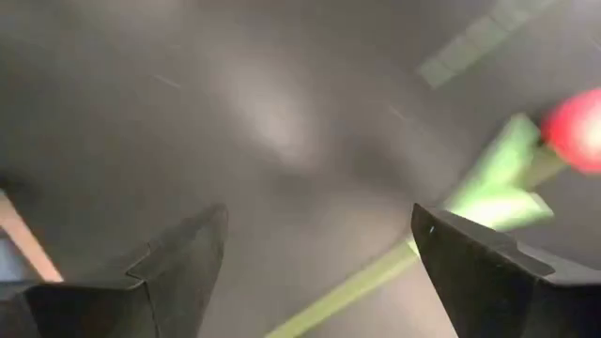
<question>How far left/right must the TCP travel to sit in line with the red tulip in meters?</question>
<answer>Right 0.154 meters</answer>
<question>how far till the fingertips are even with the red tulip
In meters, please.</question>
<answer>About 0.083 meters</answer>
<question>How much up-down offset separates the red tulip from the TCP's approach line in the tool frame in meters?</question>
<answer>Up 0.011 meters</answer>
